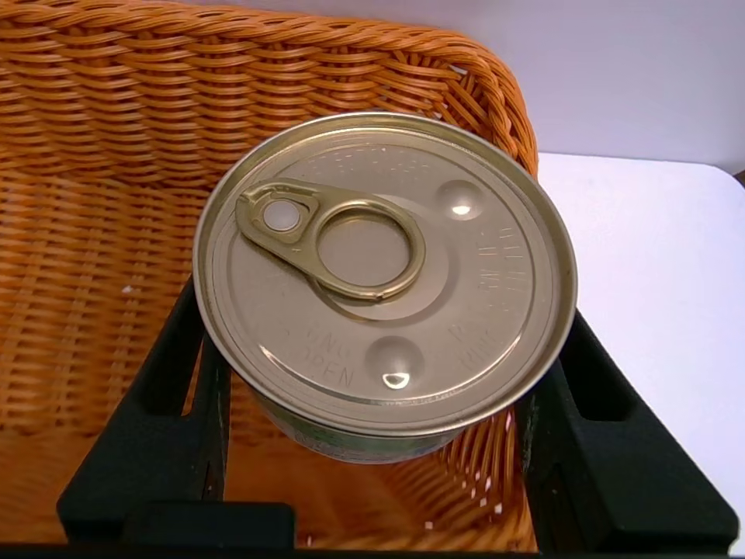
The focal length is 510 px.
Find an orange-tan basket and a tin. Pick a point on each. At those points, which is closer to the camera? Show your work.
Orange-tan basket: at (38, 125), depth ≈ 22.3 cm
Tin: at (382, 269), depth ≈ 10.0 cm
Comparison: 10.0 < 22.3
Closer to the camera: tin
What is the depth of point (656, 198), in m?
0.31
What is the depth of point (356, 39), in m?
0.19
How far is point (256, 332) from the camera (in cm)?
9.5
